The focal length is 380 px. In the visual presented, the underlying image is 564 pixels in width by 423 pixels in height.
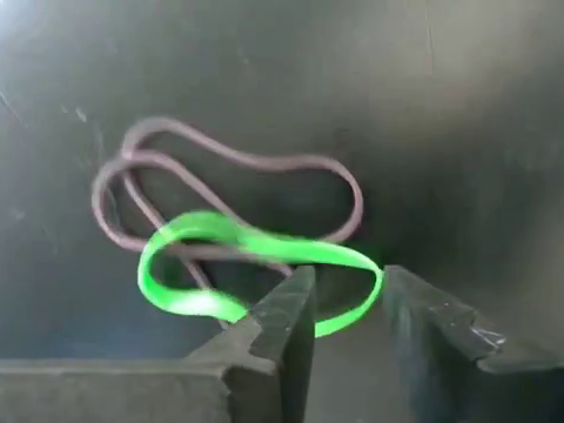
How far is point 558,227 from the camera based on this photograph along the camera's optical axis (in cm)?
10.4

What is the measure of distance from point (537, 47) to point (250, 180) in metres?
0.087

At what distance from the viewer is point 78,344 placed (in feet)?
0.440

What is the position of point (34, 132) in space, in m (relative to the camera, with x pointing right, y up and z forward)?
(-0.074, 0.024, 0.121)

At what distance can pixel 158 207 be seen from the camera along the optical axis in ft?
0.395

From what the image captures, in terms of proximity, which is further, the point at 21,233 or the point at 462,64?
the point at 21,233

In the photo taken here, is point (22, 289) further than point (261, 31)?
Yes

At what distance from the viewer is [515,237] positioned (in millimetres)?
106

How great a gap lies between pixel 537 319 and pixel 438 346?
0.218 ft

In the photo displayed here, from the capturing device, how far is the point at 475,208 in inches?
4.19

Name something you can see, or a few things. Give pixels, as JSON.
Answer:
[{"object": "green rubber band", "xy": [260, 276]}, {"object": "pale band", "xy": [232, 194]}]

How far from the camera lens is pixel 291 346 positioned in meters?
0.066

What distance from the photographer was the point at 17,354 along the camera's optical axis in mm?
138

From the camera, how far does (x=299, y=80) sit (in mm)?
107

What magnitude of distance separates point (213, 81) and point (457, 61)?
2.68 inches

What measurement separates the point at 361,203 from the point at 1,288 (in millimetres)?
122

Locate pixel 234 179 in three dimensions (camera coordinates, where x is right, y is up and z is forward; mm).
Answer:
(-14, 10, 115)
